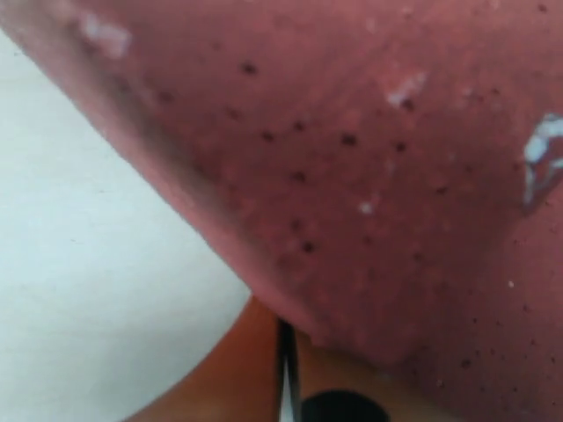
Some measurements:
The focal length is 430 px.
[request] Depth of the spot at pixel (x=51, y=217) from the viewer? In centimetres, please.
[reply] 12.9 centimetres or so.
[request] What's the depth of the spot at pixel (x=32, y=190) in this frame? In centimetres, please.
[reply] It's about 12.8 centimetres away.
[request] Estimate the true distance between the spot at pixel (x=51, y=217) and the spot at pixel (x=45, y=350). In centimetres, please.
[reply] 3.8 centimetres
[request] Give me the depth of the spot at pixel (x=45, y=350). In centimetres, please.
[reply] The spot at pixel (x=45, y=350) sits about 12.5 centimetres away.
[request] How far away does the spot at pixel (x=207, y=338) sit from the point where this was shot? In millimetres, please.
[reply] It's roughly 141 millimetres from the lens.
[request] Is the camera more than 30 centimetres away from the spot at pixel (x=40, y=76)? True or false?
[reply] False
